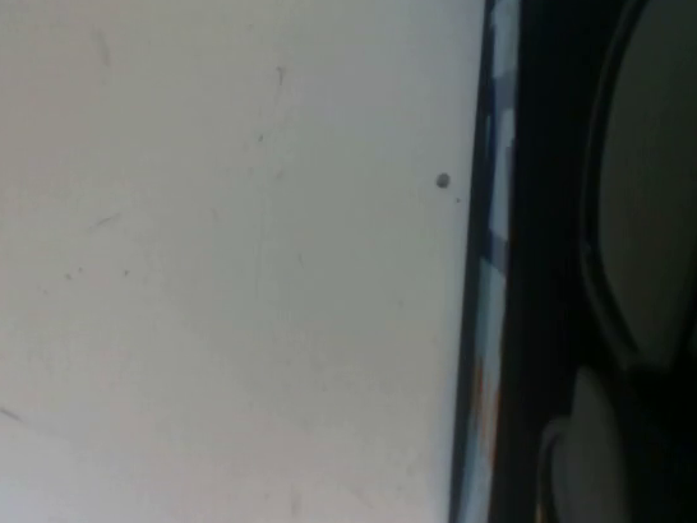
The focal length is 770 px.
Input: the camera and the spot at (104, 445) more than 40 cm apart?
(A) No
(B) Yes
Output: (A)
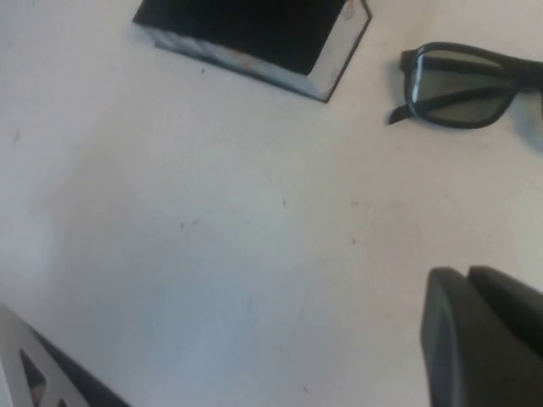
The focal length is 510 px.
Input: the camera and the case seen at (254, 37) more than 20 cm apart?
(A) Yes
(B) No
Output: (A)
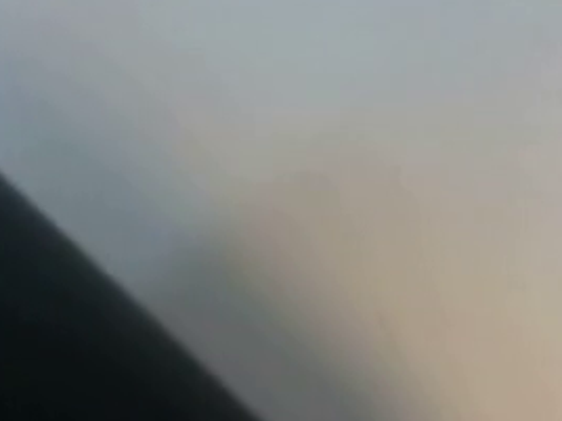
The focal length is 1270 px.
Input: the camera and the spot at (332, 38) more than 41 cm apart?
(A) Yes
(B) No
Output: (B)
